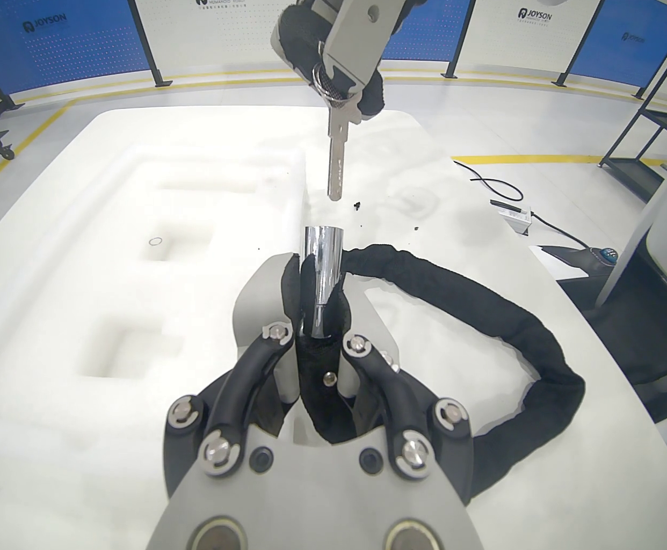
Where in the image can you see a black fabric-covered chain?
(500, 324)

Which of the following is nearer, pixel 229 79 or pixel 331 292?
pixel 331 292

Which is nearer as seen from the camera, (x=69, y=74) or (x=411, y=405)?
(x=411, y=405)

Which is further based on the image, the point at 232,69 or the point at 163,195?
the point at 232,69

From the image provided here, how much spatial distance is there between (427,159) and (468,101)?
2759 millimetres

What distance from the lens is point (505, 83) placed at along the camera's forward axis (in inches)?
115.65

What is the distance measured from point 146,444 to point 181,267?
0.391ft

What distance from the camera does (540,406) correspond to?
0.172 metres

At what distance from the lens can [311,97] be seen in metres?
2.241

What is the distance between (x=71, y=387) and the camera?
0.126m

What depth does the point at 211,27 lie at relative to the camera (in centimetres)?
213.9

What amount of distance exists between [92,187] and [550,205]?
193.9 centimetres

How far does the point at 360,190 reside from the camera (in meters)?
0.340

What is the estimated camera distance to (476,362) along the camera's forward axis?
200mm

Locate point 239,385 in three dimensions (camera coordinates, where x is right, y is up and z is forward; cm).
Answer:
(-2.8, -3.2, 7.3)

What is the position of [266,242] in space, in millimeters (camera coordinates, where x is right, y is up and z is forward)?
(-55, 26, 209)

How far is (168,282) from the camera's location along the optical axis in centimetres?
17.9

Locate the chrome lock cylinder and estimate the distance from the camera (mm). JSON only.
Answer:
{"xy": [324, 254], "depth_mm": 117}

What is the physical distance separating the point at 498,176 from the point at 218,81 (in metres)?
2.681

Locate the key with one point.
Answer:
(339, 153)
